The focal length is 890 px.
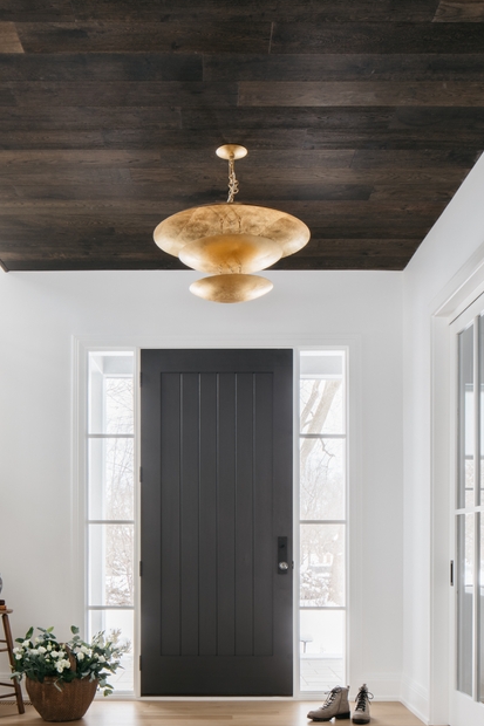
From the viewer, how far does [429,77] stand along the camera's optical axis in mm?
3654

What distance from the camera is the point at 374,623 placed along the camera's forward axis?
18.4 feet

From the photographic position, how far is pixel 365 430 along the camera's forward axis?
579cm

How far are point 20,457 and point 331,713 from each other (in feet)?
8.28

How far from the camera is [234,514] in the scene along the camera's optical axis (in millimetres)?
5699

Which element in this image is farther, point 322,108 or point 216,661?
point 216,661

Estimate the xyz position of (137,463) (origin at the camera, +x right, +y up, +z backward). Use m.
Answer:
(-0.68, -0.66, -5.74)

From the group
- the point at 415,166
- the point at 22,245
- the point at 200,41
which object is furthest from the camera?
the point at 22,245

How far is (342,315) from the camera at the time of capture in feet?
19.4

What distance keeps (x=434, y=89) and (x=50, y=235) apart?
2553mm

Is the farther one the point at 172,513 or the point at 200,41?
the point at 172,513

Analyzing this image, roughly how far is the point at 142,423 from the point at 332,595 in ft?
5.60

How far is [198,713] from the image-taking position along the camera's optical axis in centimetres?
509

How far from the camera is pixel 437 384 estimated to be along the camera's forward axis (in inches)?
202

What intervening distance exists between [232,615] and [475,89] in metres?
3.46

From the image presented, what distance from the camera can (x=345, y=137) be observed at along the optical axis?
13.6 ft

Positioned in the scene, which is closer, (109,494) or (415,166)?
(415,166)

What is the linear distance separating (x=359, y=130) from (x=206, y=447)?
95.6 inches

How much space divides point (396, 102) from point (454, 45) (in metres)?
0.44

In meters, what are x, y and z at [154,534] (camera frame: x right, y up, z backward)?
(-0.57, -1.11, -5.66)

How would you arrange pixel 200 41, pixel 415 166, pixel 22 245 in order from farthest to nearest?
pixel 22 245, pixel 415 166, pixel 200 41

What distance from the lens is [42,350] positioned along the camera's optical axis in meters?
5.85

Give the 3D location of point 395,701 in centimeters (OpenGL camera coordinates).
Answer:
(97, -215, -549)
